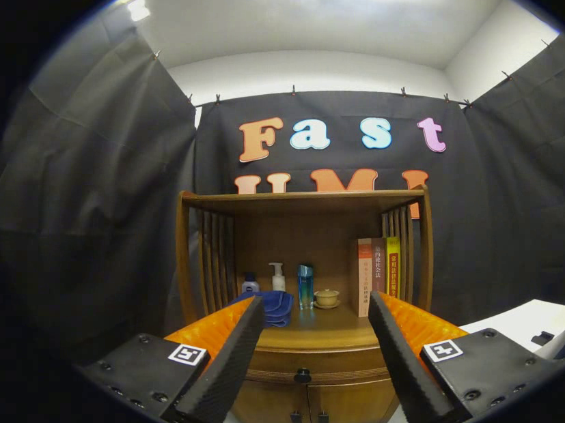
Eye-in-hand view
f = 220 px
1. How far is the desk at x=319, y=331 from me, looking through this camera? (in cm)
approximately 55 cm
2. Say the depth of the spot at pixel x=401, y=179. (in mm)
approximately 1176 mm
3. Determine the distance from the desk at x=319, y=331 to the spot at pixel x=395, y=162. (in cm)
approximately 115 cm
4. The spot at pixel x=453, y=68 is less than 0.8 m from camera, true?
no
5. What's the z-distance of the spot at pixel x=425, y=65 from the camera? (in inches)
approximately 67 in
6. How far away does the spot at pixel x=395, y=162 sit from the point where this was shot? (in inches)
approximately 47 in
